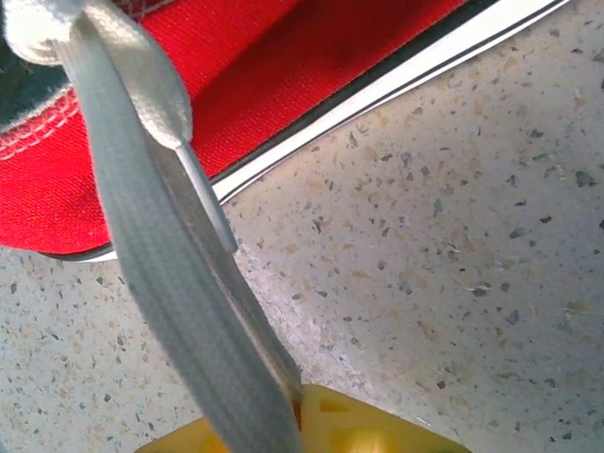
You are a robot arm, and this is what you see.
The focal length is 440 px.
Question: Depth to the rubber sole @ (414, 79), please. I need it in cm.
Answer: about 10.2 centimeters

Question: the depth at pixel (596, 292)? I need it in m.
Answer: about 0.101 meters

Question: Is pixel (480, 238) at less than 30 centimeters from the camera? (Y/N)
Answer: Y

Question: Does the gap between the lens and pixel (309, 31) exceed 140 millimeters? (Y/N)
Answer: N

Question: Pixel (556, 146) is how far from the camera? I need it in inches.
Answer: about 4.0 inches

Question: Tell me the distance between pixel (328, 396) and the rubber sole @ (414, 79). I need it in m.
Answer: about 0.072 meters

